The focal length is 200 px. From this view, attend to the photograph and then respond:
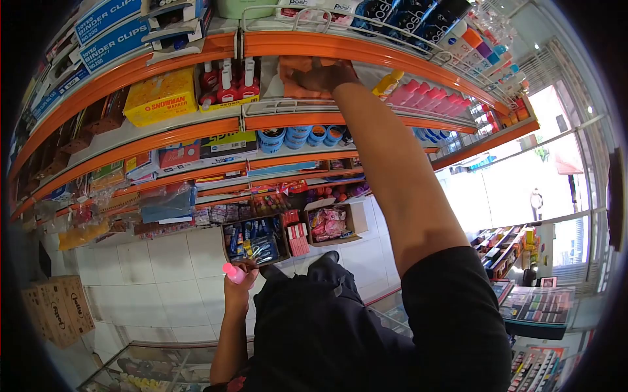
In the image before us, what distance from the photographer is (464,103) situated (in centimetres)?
44.0

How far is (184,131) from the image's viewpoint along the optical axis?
1.246 ft

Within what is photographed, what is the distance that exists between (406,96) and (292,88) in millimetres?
261

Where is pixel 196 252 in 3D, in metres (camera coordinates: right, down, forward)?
(-1.022, 0.458, 1.497)

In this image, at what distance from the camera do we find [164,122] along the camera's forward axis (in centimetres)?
30.8

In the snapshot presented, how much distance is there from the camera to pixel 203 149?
49.5 centimetres

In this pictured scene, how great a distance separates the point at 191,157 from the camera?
1.673 feet

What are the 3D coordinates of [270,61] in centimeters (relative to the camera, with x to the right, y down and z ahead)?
(-10.7, -33.9, 40.3)

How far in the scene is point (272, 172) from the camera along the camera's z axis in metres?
0.816

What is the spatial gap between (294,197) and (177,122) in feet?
3.679

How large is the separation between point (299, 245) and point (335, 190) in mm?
477

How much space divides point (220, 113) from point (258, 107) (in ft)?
0.255

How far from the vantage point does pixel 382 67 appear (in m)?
0.480

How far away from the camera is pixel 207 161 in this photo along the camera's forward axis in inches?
20.47

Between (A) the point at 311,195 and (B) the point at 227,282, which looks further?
(A) the point at 311,195

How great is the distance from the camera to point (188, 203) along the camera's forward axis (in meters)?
0.670

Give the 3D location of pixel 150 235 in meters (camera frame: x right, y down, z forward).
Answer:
(-1.230, 0.271, 1.125)

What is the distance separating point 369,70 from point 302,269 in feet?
4.615

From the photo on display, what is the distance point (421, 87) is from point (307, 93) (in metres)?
0.266
